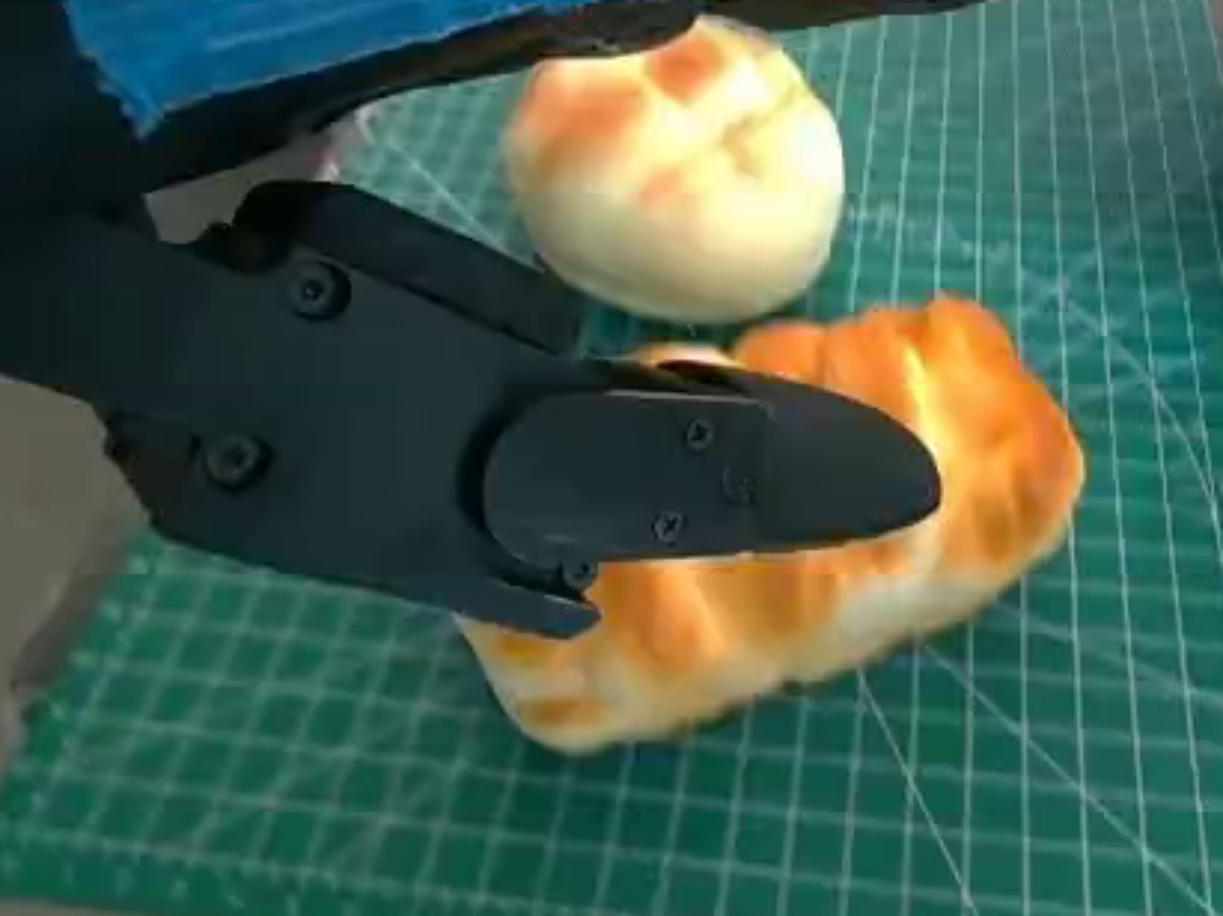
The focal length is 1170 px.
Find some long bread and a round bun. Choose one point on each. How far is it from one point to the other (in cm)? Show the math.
Long bread: pixel (846, 602), depth ≈ 18.3 cm
Round bun: pixel (673, 165), depth ≈ 24.2 cm
Gap in the image plane ≈ 8.2 cm
Depth gap = 24.2 - 18.3 = 5.9 cm
Straight-line distance = √(gap in the image plane² + depth gap²) = √(8.2² + 5.9²) = 10.1 cm
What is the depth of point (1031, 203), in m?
0.30
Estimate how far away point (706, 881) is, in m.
0.19
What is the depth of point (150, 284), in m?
0.07
